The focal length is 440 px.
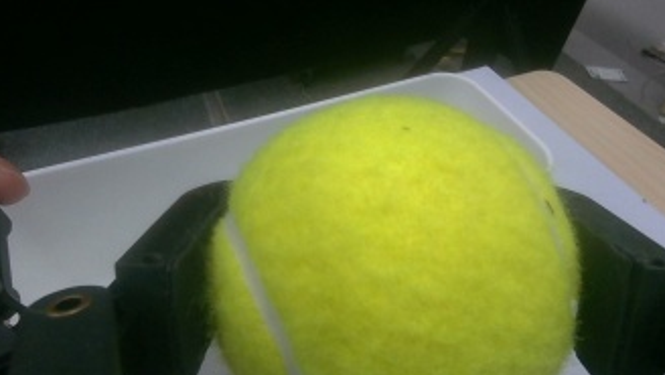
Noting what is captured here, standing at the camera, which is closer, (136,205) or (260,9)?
(136,205)

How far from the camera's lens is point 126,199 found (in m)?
0.234

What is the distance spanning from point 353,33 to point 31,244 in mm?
1217

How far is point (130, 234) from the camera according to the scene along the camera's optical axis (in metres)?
0.248

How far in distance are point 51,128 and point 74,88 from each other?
1.005 ft

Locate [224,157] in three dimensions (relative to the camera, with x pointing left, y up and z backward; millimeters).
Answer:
(59, 17, -243)

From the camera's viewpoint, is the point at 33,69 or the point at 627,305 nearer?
the point at 627,305

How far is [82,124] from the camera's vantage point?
4.369ft

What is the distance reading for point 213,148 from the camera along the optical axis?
23.7cm

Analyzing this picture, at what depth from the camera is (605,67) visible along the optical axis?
65.51 inches

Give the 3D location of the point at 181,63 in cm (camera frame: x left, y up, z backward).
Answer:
(39.9, 32.8, -116.3)

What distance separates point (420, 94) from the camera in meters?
0.271

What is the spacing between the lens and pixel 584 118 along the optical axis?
1.428ft

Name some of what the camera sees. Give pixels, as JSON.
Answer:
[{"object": "fuzzy yellow-green felt tennis ball", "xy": [392, 266]}]

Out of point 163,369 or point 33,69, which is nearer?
point 163,369

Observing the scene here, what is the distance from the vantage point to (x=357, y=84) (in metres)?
1.523

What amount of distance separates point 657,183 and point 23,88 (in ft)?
4.077

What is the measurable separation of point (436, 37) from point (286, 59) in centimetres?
52.4
